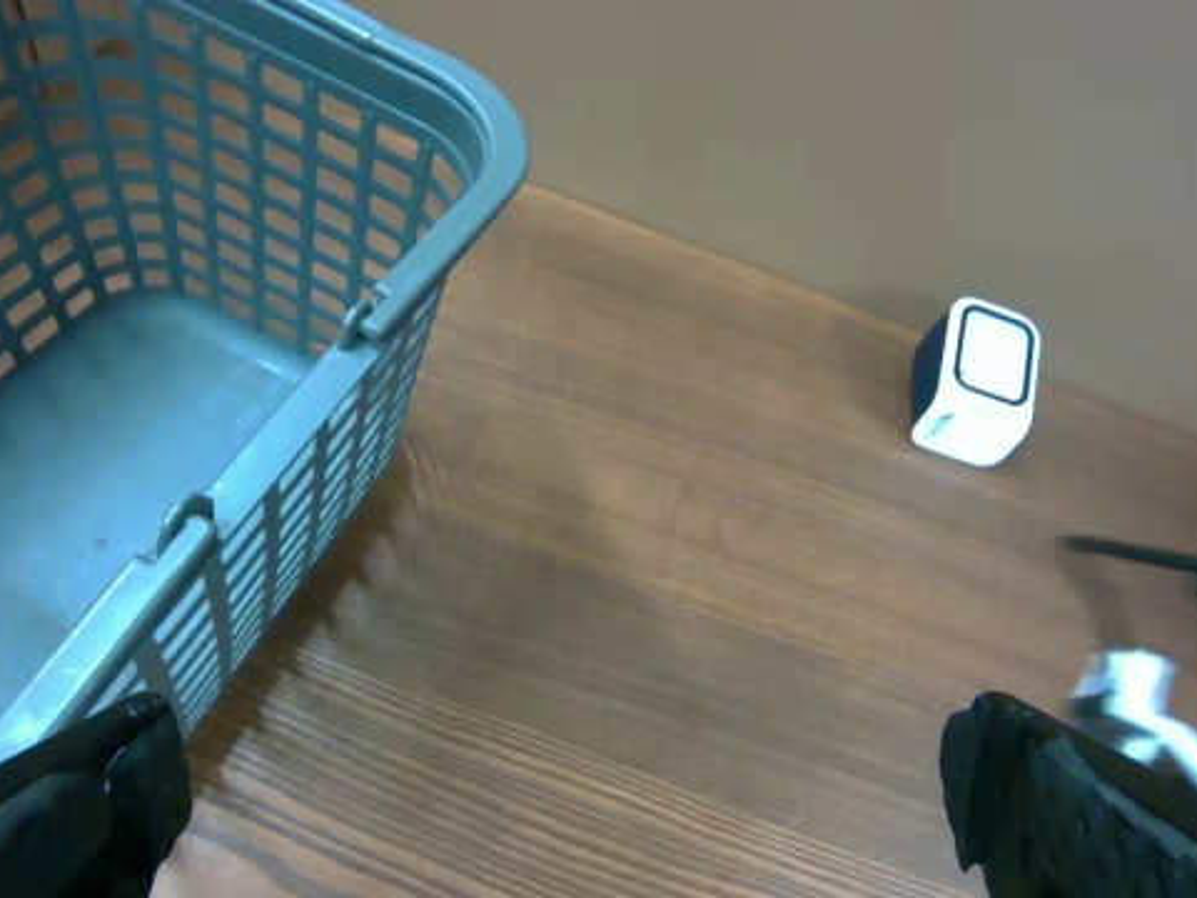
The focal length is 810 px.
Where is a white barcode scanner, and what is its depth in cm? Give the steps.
Pixel: (978, 357)
Endpoints: (965, 461), (983, 300)
Span in the image = √((983 − 965)² + (461 − 300)²) = 162 px
Physical span ≈ 14.4 cm
Distance from the camera = focal length × physical span ÷ span in the image = 810 × 14.4 ÷ 162 = 72.0 cm
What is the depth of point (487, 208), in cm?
34.1
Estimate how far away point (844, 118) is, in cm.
67.5
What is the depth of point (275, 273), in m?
0.60
